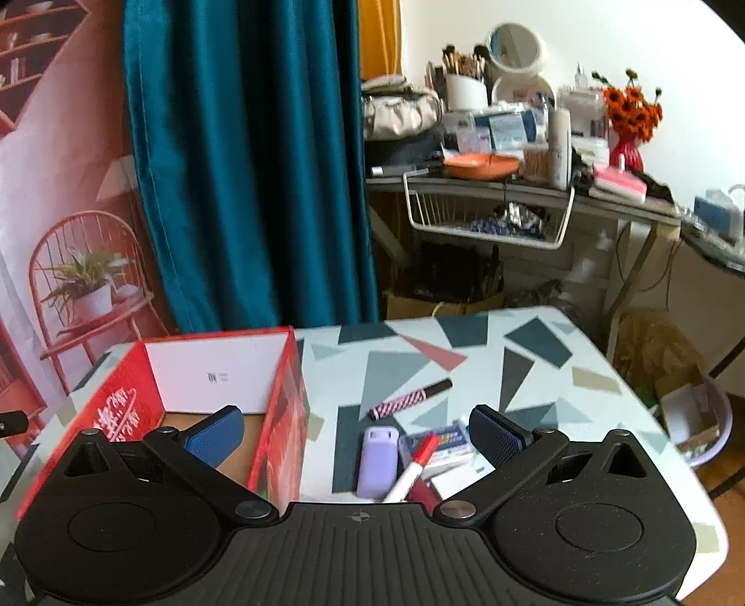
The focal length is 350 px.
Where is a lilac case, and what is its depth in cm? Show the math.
Position in the image: (378, 464)
Edges: (360, 460), (397, 464)
Size in the image = sqrt((397 - 360)^2 + (464 - 460)^2) = 37 px
True size ≈ 4.0 cm
Distance from the camera = focal length * true size / size in the image = 350 * 4.0 / 37 = 37.8 cm
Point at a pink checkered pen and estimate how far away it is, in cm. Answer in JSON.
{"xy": [402, 402], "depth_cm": 45.1}
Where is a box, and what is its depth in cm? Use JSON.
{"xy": [174, 382], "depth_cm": 43.7}
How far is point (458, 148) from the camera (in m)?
0.782
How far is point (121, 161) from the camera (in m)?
0.843
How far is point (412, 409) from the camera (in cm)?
45.6
